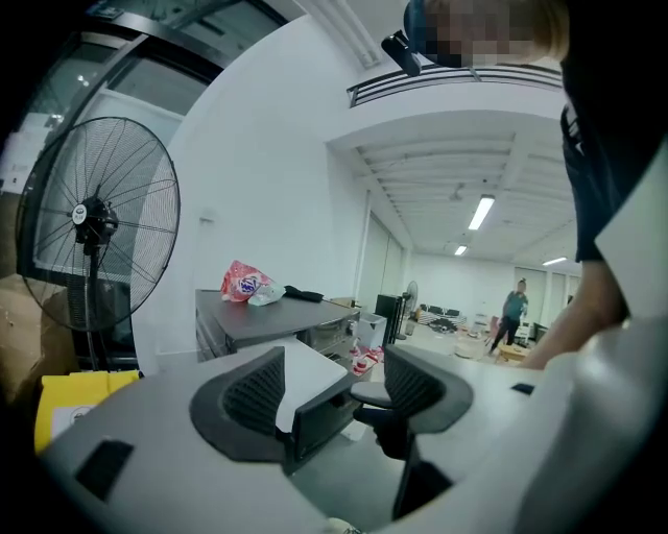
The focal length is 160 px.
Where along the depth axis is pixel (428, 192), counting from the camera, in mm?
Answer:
2308 mm.
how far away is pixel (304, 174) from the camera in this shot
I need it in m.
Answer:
1.321 m.
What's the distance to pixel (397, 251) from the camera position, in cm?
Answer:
452.4 cm.
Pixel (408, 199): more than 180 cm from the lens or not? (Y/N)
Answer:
Y.
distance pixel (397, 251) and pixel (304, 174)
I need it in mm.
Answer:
3863 mm.
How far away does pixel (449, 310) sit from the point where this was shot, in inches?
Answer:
173.9 in.
